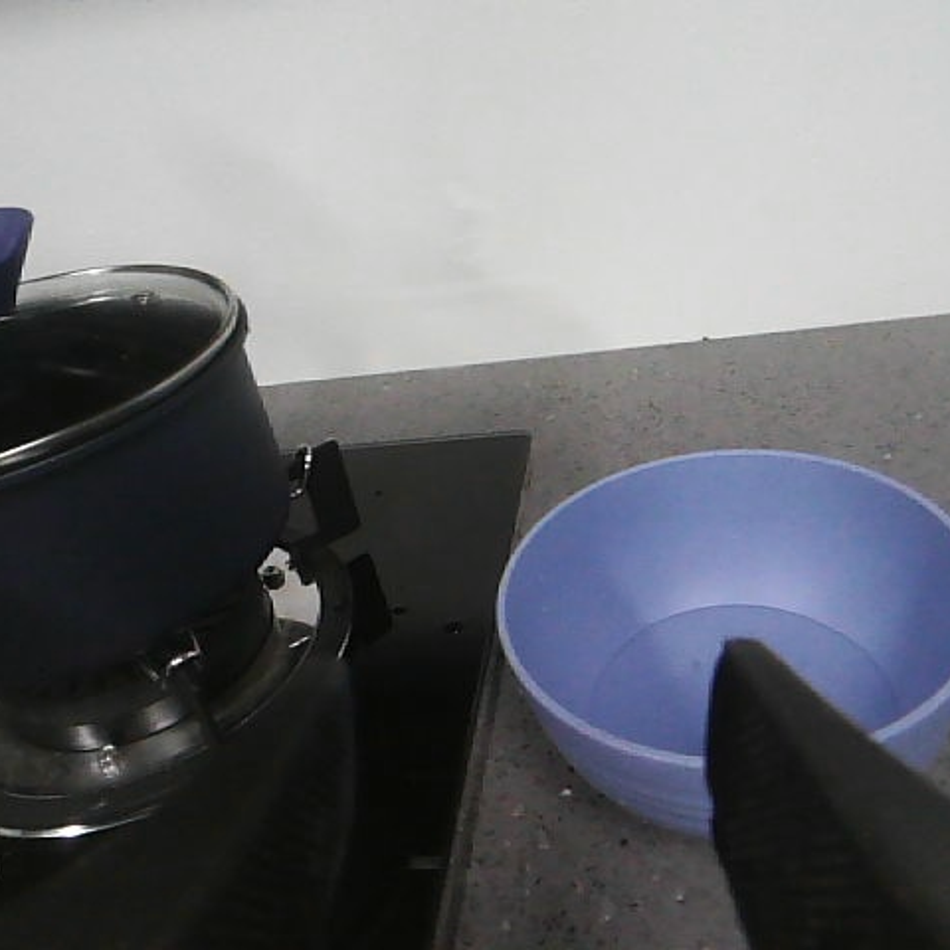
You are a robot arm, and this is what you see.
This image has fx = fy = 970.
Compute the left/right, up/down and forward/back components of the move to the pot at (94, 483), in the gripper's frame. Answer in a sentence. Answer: Measured from the fingertips in the gripper's own frame, the pot at (94, 483) lies 13.3 cm left, 4.2 cm down and 17.9 cm forward.
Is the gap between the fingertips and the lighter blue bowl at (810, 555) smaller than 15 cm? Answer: no
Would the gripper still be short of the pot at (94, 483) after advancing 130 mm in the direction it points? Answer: yes
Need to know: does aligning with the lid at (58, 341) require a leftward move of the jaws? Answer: yes
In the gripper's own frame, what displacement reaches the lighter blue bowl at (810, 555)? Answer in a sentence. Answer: Measured from the fingertips in the gripper frame, the lighter blue bowl at (810, 555) lies 10.7 cm right, 9.3 cm down and 22.9 cm forward.
